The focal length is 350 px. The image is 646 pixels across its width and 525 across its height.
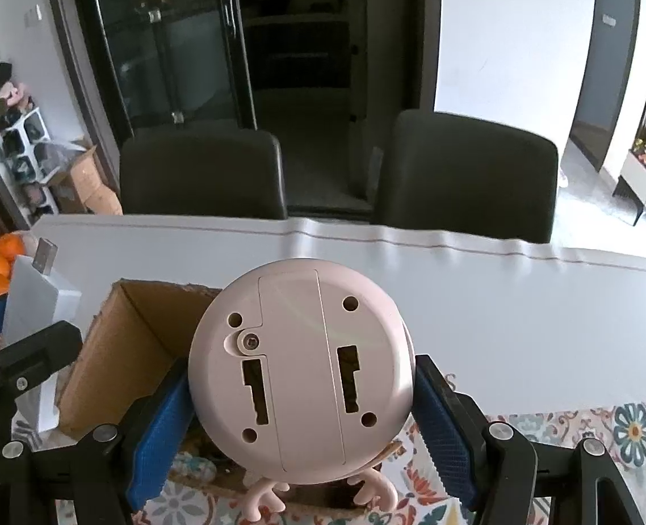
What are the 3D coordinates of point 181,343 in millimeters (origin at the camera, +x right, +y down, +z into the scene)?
(-146, 84, 336)

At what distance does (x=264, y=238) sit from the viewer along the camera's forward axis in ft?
1.766

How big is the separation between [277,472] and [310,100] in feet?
10.044

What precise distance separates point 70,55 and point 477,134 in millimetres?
1636

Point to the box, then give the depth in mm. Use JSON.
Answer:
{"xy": [126, 351], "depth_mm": 285}

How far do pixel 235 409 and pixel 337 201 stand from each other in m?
1.697

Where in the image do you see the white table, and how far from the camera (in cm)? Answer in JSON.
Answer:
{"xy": [523, 299], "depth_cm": 43.6}

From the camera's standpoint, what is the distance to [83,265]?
511 mm

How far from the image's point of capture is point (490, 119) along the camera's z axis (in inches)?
45.04

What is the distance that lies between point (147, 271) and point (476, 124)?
2.144ft

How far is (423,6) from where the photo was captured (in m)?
0.906

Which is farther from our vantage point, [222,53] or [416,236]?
[222,53]

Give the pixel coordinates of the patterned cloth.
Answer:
(634,435)

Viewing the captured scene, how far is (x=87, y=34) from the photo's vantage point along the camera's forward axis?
1067mm

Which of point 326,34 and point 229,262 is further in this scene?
point 326,34

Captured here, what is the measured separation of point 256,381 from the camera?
92mm

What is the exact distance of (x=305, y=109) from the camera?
2635 millimetres

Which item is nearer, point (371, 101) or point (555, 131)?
point (555, 131)

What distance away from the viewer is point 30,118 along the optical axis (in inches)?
47.13

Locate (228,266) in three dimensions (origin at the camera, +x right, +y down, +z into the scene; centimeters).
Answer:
(-13.8, 0.6, 49.9)
